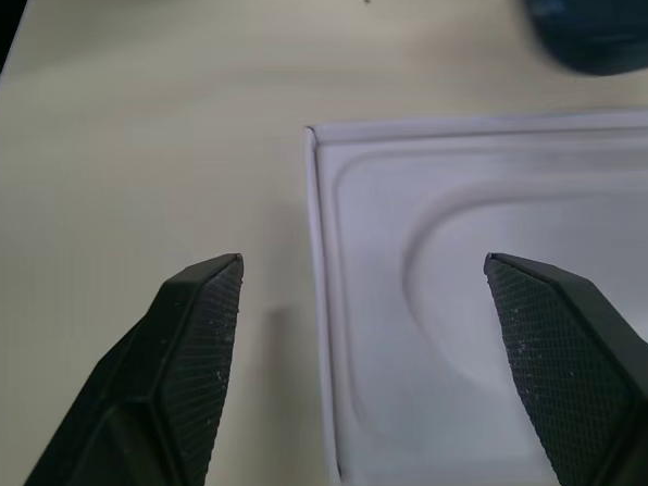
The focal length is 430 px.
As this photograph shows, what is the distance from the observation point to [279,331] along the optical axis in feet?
0.374

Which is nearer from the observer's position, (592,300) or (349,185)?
(592,300)

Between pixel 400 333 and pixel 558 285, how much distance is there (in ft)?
0.142

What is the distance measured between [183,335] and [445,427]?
2.55 inches

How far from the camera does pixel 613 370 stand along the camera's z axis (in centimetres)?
5.9

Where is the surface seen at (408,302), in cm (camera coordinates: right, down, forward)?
(2.2, 1.5, 11.0)

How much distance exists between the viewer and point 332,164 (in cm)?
12.8

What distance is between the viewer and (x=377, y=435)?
3.86 inches

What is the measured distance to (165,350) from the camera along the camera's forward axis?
0.204ft

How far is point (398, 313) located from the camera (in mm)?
109

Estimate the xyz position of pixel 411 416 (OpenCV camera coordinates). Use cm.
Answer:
(2.0, 4.0, 9.9)

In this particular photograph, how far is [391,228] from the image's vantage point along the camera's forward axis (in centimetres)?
11.9

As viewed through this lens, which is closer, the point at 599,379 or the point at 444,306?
the point at 599,379

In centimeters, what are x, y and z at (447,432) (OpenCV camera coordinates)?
(2.8, 4.3, 9.7)

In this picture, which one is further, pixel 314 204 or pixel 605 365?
pixel 314 204

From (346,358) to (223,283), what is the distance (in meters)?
0.039

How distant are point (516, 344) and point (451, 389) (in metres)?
0.021

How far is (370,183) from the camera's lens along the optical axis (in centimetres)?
12.5

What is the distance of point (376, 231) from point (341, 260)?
0.013m

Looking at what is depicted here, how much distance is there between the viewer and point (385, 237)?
11.8 cm
